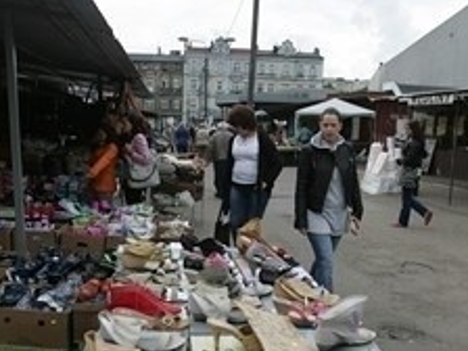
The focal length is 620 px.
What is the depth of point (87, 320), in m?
3.764
